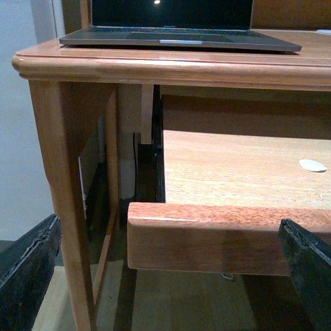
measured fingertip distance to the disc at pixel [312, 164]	238 millimeters
